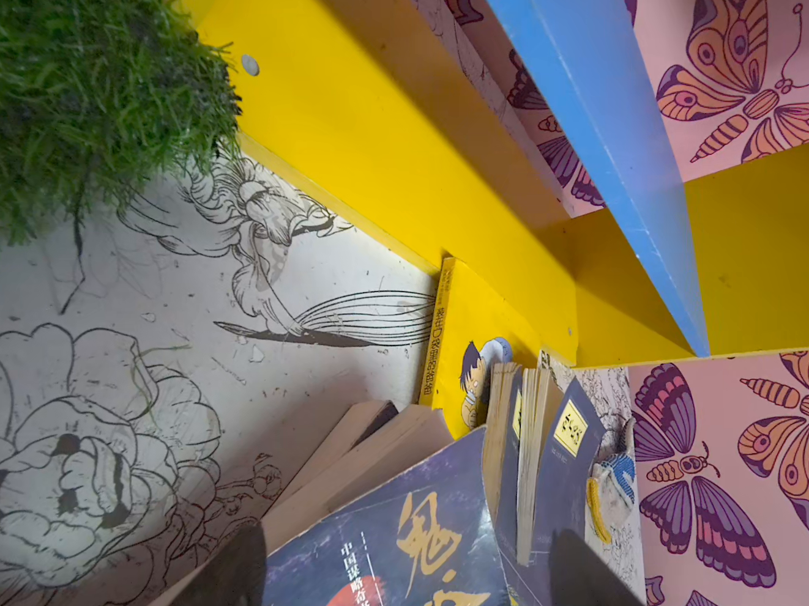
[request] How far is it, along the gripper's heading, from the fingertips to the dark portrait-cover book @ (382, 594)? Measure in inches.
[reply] 1.8 in
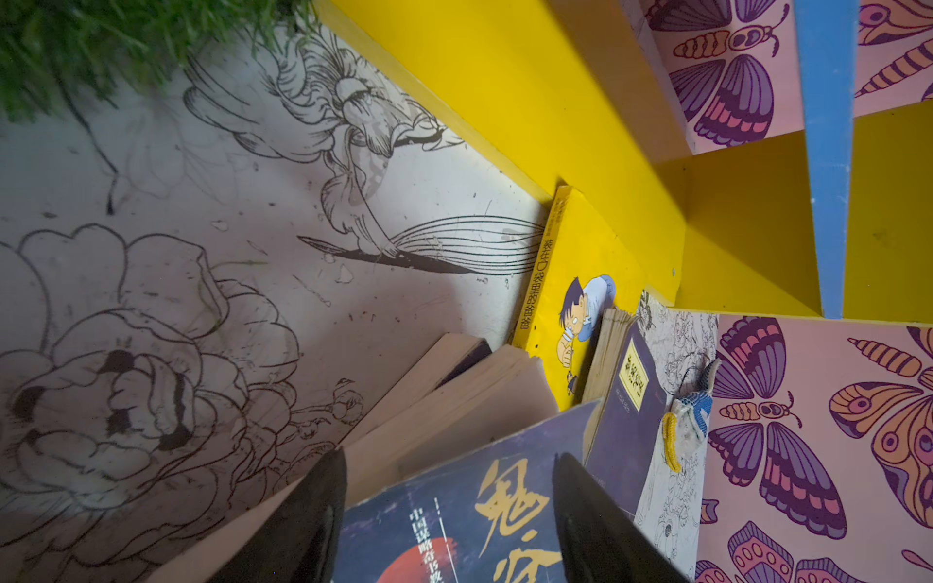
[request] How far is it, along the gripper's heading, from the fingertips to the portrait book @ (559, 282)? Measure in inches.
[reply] 5.3 in
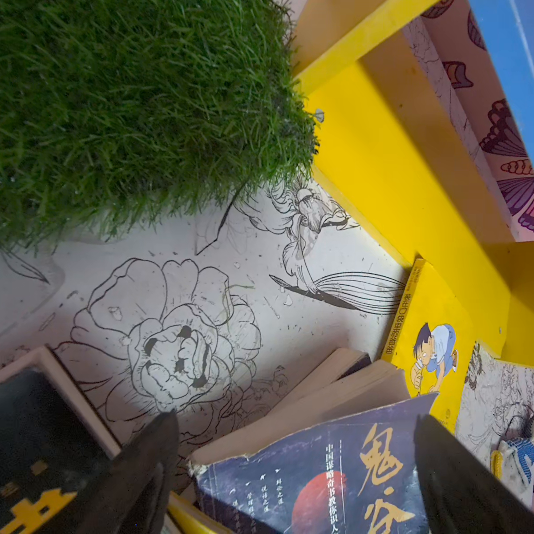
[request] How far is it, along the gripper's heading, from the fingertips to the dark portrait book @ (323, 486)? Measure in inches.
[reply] 1.6 in
